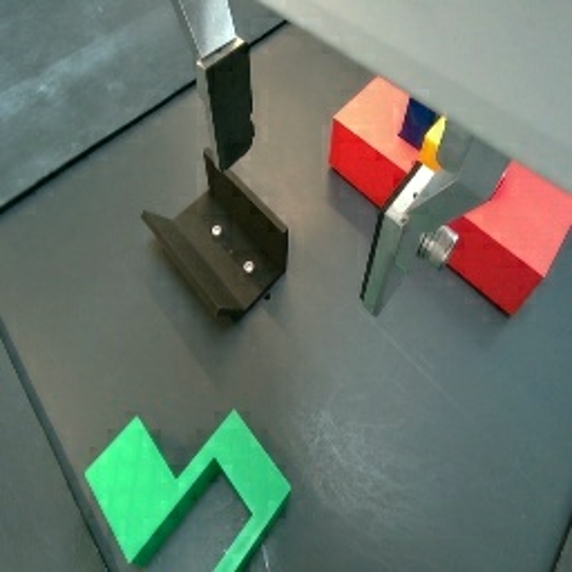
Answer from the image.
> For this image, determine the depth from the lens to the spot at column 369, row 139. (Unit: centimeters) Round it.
36 cm
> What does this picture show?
It shows a gripper over a dark work surface with a black bracket, a red block and a green angular piece.
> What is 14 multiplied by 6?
14 multiplied by 6 is 84.
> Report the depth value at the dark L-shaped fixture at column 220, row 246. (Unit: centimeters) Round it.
36 cm
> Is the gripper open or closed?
It is open.
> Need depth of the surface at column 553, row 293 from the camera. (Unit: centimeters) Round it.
35 cm
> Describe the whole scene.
A robot gripper with two separated fingers reaches over a dark grey work surface. Beneath and around it are a black angled bracket with two screws, a red block with dark blue and yellow pieces near it, and a bright green zigzag-shaped piece. The surface has some light scratches.
